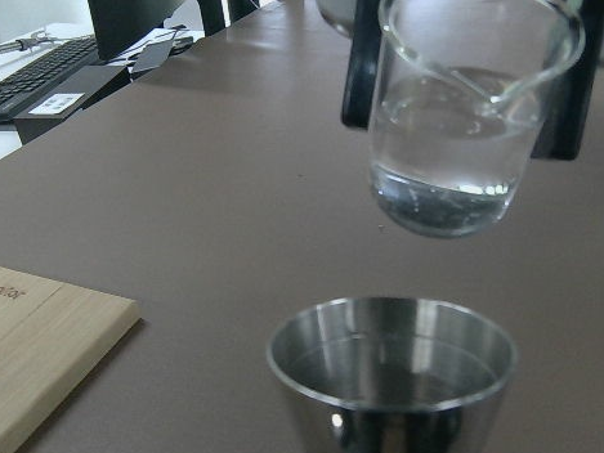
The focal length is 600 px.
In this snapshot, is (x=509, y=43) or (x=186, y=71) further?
(x=186, y=71)

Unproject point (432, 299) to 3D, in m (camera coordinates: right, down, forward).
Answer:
(0.096, 0.054, 0.438)

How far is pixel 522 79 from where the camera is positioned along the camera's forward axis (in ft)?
0.441

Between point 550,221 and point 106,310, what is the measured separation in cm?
36.7

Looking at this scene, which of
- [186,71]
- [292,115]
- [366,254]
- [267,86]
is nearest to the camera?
[366,254]

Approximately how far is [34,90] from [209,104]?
18.98 inches

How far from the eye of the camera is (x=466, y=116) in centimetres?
13.3

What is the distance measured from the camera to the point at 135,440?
14.01 inches

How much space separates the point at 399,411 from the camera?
0.107 metres

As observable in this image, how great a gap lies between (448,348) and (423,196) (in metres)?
0.039

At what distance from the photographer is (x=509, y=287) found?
442 millimetres

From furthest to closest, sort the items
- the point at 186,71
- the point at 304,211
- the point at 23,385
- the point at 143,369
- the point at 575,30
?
1. the point at 186,71
2. the point at 304,211
3. the point at 143,369
4. the point at 23,385
5. the point at 575,30

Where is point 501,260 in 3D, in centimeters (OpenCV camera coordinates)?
(15.9, 2.7, 47.0)

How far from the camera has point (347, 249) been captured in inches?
19.67

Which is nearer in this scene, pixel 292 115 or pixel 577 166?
pixel 577 166

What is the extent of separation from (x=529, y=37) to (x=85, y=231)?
0.485 meters

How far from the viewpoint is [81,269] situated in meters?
0.503

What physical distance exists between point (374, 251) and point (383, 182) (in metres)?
0.344

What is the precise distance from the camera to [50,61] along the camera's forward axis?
4.104ft

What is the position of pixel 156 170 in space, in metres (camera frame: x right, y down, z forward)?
(-0.153, -0.059, 0.643)

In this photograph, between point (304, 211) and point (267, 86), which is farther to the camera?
point (267, 86)

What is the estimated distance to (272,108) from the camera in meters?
0.765
